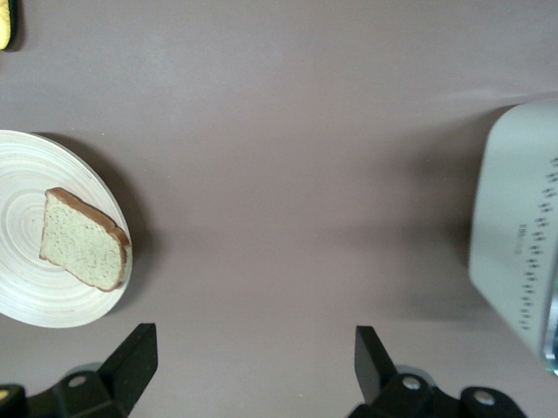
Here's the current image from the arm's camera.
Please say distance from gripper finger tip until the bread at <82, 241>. 0.391 meters.
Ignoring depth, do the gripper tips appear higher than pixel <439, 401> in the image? Yes.
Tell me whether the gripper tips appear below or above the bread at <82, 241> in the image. Below.
